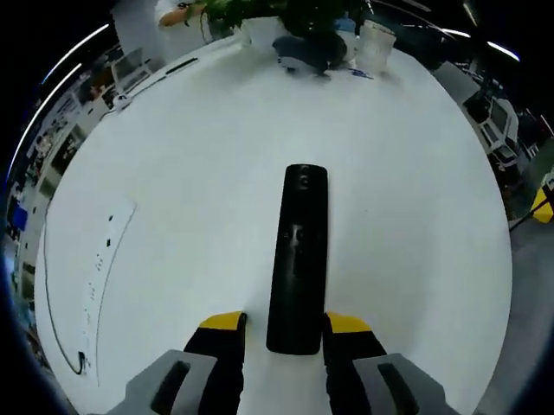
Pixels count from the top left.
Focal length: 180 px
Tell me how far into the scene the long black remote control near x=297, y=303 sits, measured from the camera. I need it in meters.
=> 0.12 meters
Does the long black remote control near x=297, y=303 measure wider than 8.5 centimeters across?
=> No
